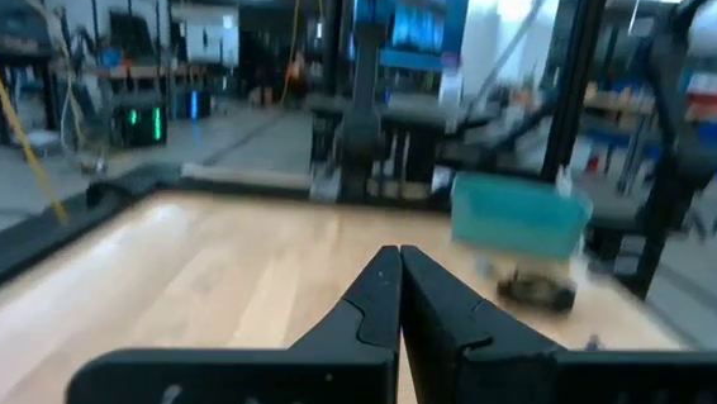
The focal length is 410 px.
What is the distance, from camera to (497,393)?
0.047m

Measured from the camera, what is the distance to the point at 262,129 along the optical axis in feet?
18.538

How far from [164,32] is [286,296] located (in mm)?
5720

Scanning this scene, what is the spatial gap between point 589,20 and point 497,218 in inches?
14.07

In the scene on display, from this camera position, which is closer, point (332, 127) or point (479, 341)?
point (479, 341)

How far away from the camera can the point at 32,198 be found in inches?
111.29

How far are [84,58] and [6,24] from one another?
0.646m

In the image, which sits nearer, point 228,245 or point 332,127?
point 228,245

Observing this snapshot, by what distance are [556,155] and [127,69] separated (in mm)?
5067

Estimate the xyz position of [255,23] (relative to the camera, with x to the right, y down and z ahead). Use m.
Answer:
(-1.385, -2.398, 5.463)

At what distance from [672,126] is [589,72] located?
8.66 inches

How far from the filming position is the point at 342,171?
2.524ft

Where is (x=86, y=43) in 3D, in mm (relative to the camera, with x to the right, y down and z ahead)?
(-2738, -1596, 4077)

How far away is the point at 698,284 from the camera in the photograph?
8.117 ft

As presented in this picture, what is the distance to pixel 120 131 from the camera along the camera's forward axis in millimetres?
4348

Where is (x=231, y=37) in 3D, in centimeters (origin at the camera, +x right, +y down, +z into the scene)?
(-170.5, -220.7, 545.5)

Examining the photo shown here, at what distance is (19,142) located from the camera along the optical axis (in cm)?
388.5

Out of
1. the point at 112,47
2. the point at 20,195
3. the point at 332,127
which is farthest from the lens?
the point at 112,47

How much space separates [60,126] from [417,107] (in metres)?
4.241

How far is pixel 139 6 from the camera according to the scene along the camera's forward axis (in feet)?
15.968

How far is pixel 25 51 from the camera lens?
353.2 centimetres

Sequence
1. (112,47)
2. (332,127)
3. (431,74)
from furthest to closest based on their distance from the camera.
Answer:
(112,47), (431,74), (332,127)

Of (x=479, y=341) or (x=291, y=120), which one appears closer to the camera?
(x=479, y=341)
